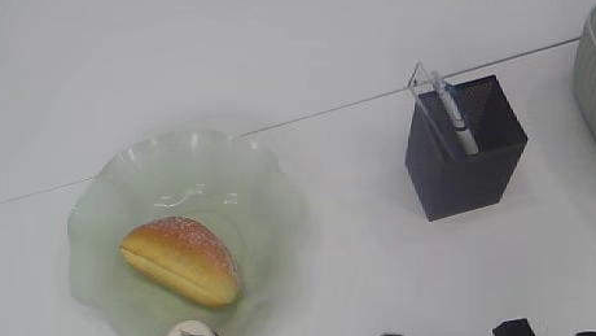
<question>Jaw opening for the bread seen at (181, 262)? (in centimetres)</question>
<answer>6.4 cm</answer>
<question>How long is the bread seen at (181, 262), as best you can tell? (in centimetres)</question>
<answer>10.8 cm</answer>
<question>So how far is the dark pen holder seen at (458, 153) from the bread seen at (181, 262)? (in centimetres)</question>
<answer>25.5 cm</answer>
